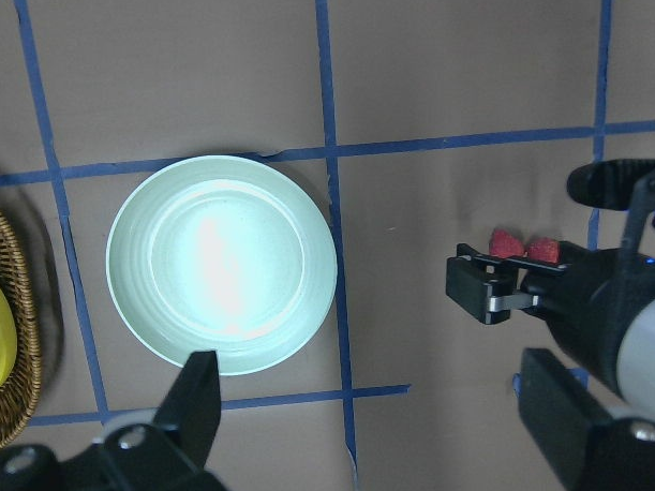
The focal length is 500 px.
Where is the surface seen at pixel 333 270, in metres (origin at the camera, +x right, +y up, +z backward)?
(0.006, -0.022, -0.443)

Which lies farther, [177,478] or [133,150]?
[133,150]

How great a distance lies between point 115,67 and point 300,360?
306mm

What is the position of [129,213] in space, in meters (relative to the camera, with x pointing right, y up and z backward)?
(-0.168, 0.027, -0.425)

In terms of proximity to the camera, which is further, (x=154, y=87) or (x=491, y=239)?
(x=491, y=239)

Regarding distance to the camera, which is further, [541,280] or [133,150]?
[133,150]

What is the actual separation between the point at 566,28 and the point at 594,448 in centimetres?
41.2

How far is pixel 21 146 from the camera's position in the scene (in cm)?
42.5

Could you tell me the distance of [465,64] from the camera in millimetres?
422

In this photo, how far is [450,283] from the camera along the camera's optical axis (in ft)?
1.187

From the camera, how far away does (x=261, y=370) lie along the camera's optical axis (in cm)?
48.6

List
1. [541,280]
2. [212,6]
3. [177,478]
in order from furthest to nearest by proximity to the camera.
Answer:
[212,6] → [541,280] → [177,478]

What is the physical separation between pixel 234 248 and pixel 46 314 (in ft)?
0.612

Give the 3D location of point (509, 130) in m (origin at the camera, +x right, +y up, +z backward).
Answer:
(0.160, 0.101, -0.438)

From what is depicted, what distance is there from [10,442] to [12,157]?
256 mm

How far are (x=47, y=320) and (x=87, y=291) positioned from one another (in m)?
0.048

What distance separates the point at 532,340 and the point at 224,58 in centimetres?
38.5

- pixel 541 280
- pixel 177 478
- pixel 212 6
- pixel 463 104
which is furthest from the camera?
pixel 463 104

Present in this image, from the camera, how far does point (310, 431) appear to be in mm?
505

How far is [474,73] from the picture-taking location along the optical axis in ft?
1.392

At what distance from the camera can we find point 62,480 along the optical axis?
0.096 meters

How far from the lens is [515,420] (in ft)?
1.680

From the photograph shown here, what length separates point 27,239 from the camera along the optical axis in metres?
0.445
